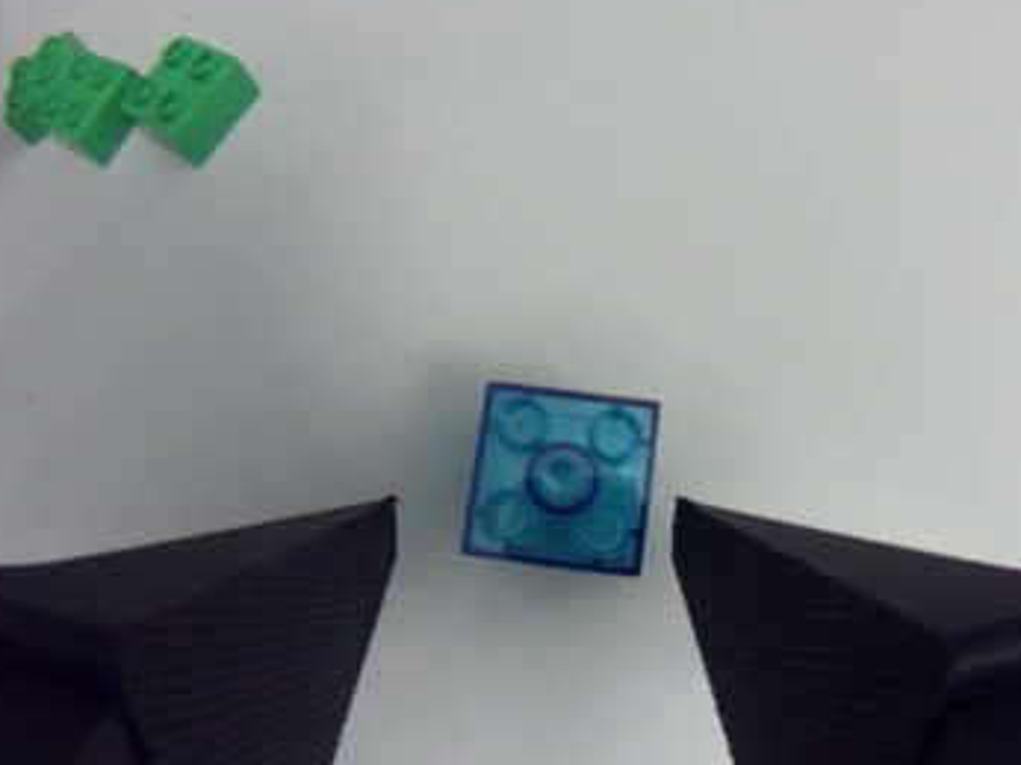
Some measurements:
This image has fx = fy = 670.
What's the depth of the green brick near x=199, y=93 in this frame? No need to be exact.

Roughly 172 mm.

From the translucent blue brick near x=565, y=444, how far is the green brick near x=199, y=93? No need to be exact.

Roughly 152 mm.

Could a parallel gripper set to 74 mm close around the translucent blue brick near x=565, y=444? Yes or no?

Yes.

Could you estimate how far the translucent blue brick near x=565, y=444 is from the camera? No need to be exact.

Roughly 114 mm.

